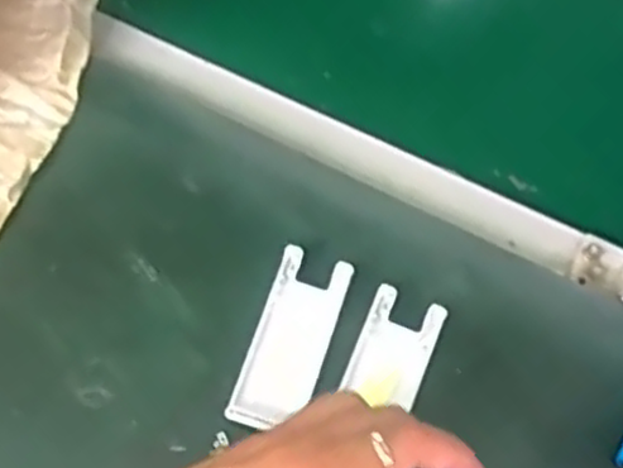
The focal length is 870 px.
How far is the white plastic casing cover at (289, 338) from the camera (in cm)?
45.9
